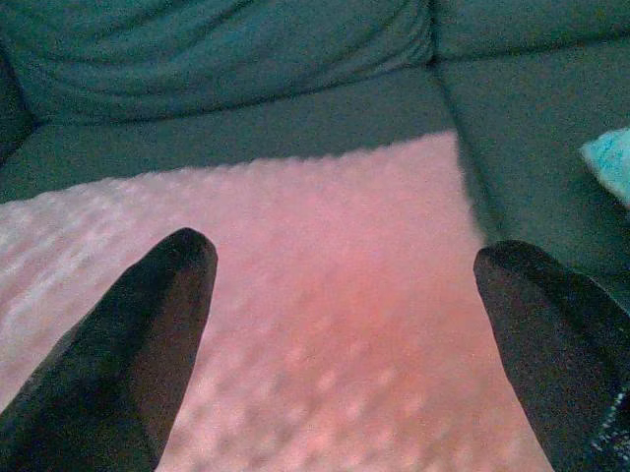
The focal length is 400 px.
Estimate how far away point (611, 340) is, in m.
0.062
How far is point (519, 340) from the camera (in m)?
0.083
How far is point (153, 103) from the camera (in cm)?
42.6
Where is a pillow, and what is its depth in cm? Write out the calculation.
Position in the image: (114, 59)
Opposite edges: (12, 61), (426, 61)
Apparent size = 426 − 12 = 414 px
Physical size ≈ 44.6 cm
Depth = focal length × physical size / apparent size = 400 × 44.6 / 414 = 43.1 cm
